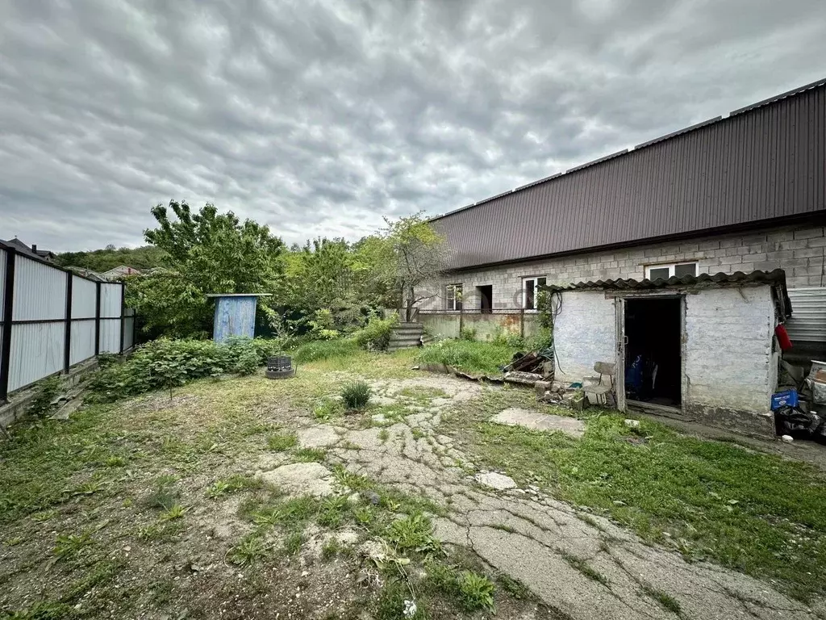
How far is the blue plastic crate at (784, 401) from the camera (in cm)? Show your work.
Edges: (770, 402), (798, 396)
Physical size ~ 38.5 cm
Size in the image = sqrt((798 - 770)**2 + (402 - 396)**2) = 29 px
Focal length ~ 320 px
Distance from the camera = focal length * physical size / size in the image = 320 * 38.5 / 29 = 424.8 cm
